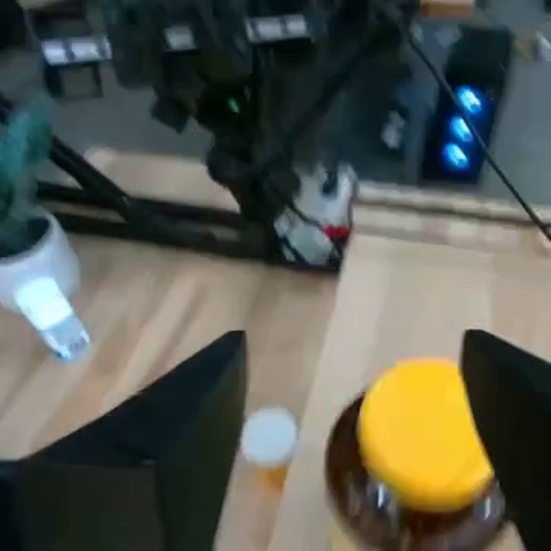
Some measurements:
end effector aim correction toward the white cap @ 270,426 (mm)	left by 50 and down by 204
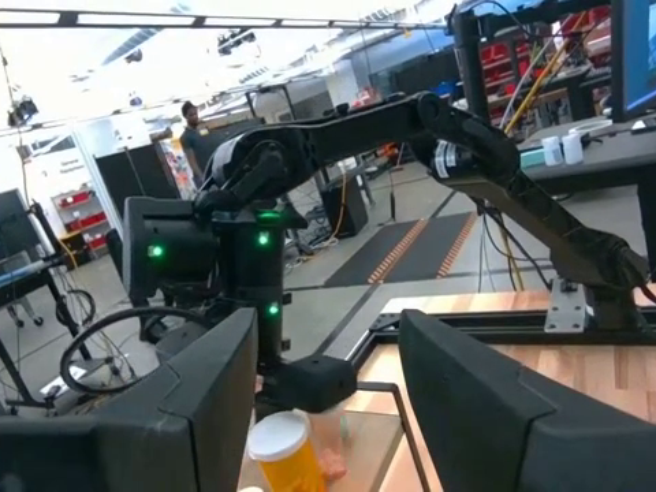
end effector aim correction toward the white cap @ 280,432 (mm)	left by 17 and down by 178
